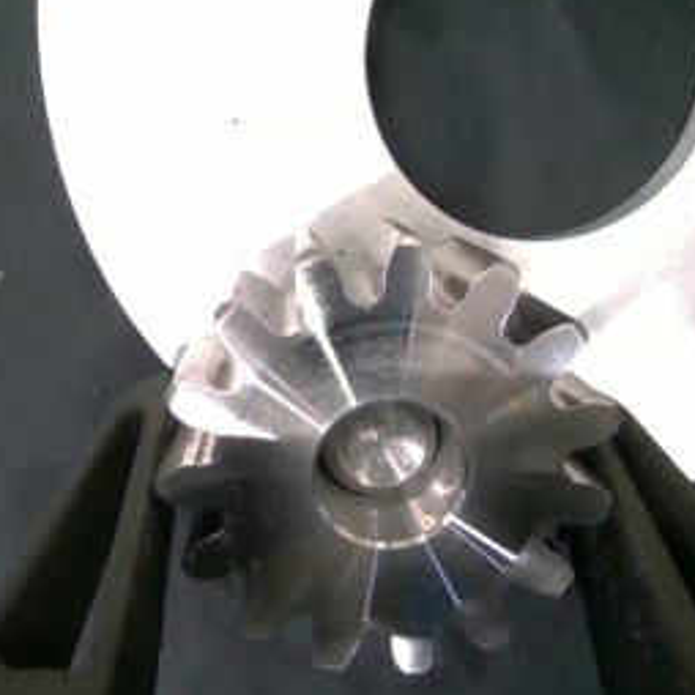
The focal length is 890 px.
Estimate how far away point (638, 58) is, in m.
0.13
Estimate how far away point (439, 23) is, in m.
0.13
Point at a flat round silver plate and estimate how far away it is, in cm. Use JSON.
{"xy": [209, 146], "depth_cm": 12.4}
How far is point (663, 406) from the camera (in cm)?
13.8
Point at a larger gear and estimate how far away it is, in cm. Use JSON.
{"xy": [378, 480], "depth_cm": 10.0}
